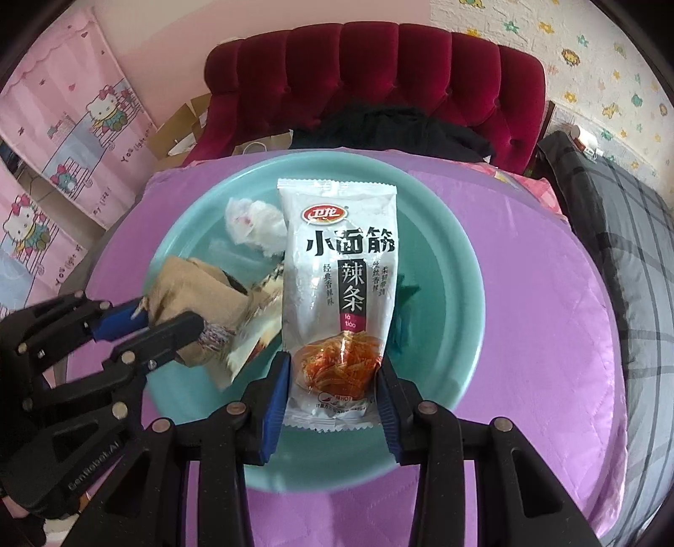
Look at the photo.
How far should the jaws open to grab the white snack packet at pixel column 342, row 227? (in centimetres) About 5.1 cm
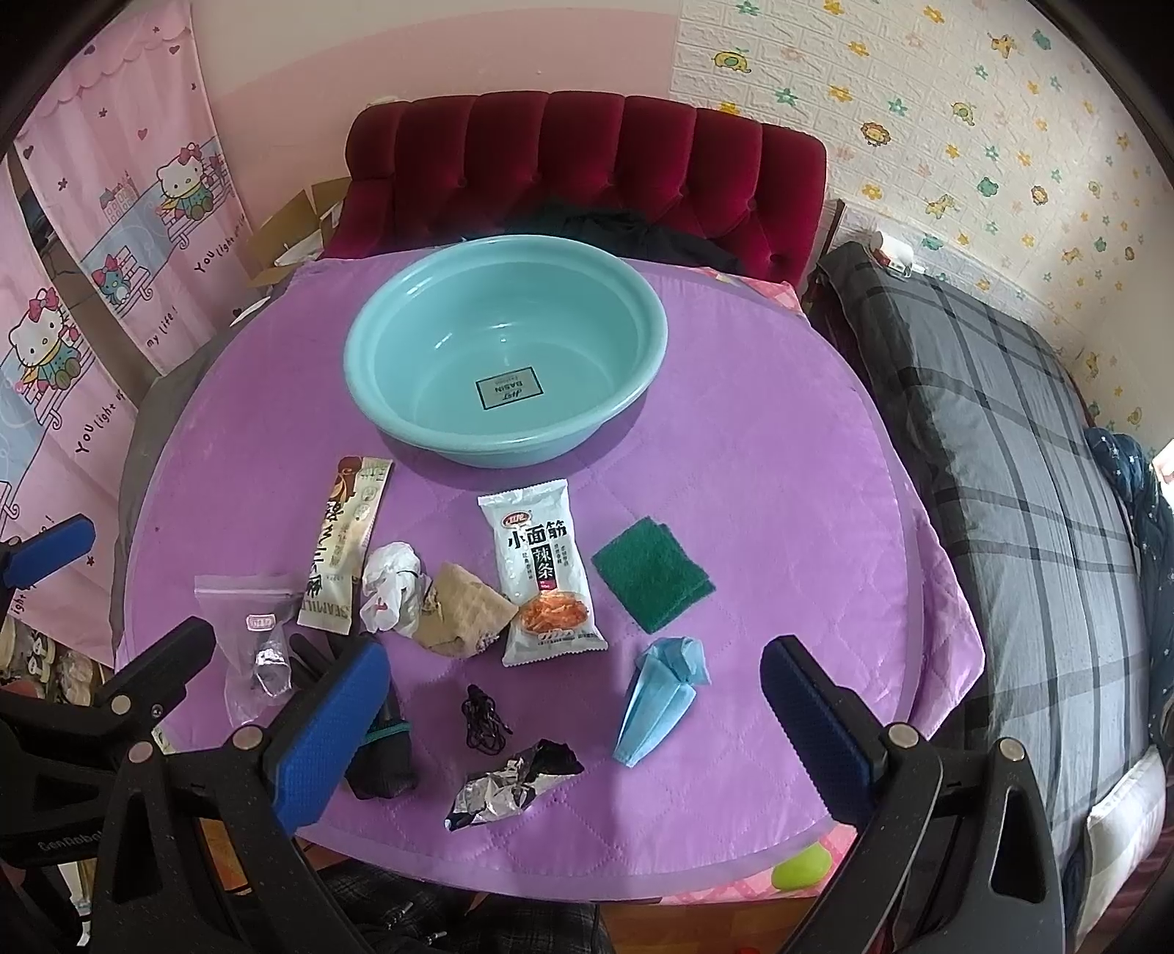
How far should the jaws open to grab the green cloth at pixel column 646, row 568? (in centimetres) About 6.2 cm
